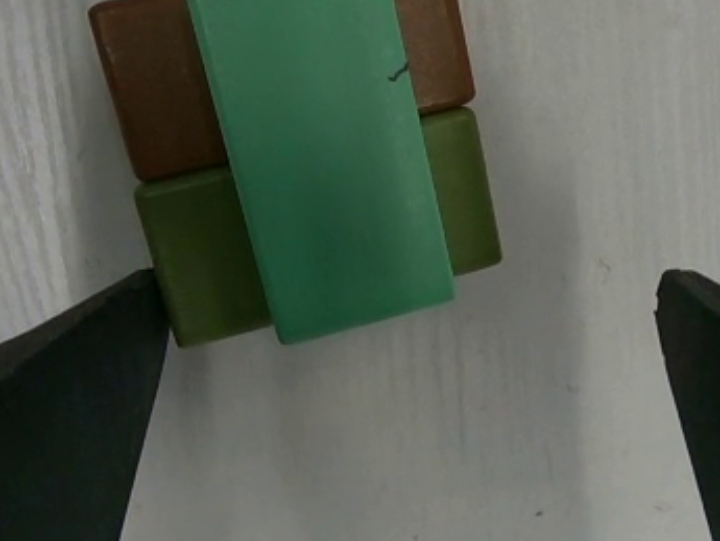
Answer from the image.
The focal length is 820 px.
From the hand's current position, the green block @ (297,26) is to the left.
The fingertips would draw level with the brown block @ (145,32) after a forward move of 18 mm.
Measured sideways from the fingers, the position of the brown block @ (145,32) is 44 mm to the left.
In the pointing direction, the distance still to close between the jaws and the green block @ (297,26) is 13 mm.
